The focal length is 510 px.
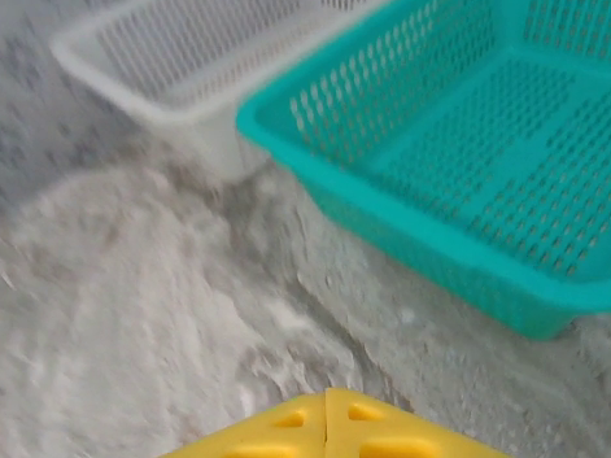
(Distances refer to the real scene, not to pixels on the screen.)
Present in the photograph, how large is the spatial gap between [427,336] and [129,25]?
1.428ft

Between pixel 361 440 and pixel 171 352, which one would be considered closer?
pixel 361 440

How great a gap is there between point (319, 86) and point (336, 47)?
0.105 ft

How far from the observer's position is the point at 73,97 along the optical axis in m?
0.547

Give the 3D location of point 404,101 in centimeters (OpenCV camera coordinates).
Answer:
(8.6, -11.1, 43.7)

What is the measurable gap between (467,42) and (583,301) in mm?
338

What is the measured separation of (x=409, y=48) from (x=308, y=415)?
397 millimetres

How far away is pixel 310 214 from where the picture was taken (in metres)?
0.411

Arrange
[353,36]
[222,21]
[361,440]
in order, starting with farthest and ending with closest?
1. [222,21]
2. [353,36]
3. [361,440]

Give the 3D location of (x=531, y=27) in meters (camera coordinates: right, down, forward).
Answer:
(0.219, -0.196, 0.481)

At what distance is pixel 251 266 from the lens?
387 millimetres

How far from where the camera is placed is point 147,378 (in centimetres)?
34.0

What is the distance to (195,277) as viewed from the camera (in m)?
0.392

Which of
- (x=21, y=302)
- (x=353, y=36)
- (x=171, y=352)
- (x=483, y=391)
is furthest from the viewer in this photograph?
(x=21, y=302)

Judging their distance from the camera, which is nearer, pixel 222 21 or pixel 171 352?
pixel 171 352

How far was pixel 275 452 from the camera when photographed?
0.071 meters

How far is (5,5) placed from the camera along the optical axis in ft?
1.531

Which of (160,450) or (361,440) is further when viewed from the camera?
(160,450)

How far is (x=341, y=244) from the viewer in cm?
38.4

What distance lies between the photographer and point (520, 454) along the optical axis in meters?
0.263

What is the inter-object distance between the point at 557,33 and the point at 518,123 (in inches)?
4.53

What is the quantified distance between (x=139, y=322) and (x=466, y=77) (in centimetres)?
36.4

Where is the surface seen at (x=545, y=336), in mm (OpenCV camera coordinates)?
(139, 63, 289)
